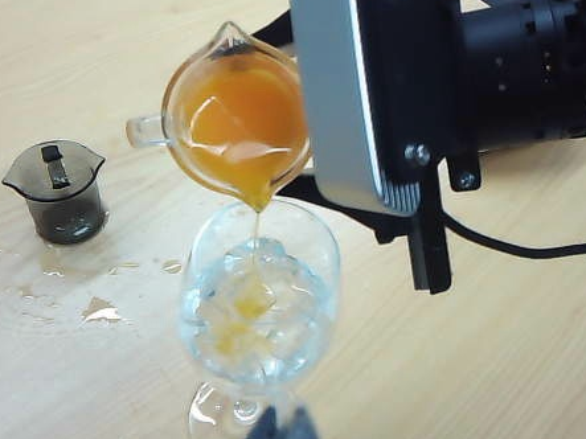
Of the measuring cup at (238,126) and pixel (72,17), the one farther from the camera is pixel (72,17).
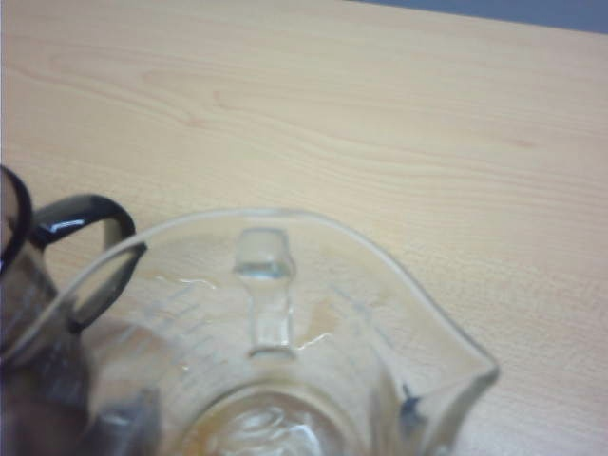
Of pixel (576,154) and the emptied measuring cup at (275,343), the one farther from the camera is pixel (576,154).
